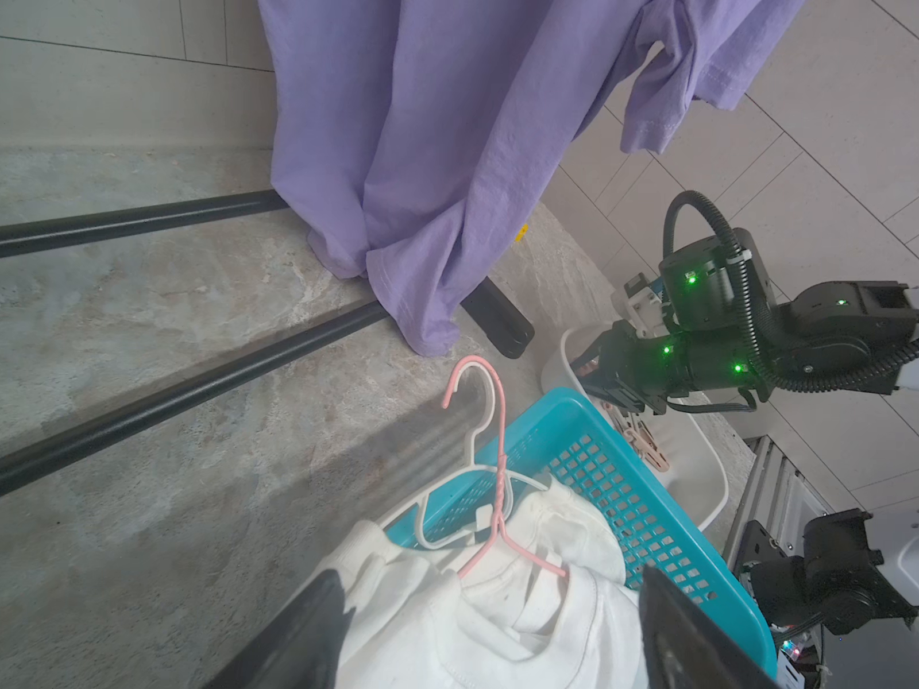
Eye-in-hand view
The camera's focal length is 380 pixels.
the white garment near column 458, row 644 in-plane end effector correction (m; positive means left and up):
0.018, -0.116
the teal basket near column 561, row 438 side-to-side offset from the gripper axis (m; use signs: + is left):
-0.063
remaining end effector advance to the white garment near column 458, row 644 (m):
0.049
end effector approach distance the teal basket (m):
0.228
